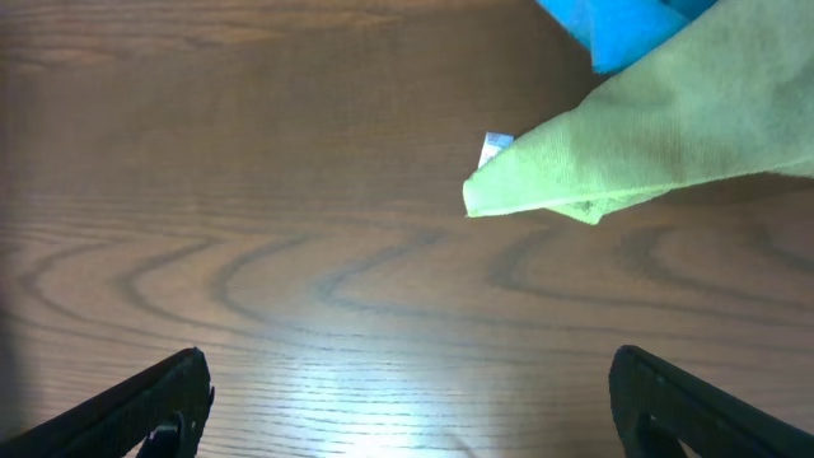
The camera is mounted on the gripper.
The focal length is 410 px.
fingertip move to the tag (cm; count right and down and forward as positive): +7.1, -0.1, +24.2
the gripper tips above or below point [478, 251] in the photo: below
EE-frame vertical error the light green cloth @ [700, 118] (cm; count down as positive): -3.0
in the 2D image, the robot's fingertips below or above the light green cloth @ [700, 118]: below
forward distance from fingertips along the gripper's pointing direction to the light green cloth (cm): 17.3
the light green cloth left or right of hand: right
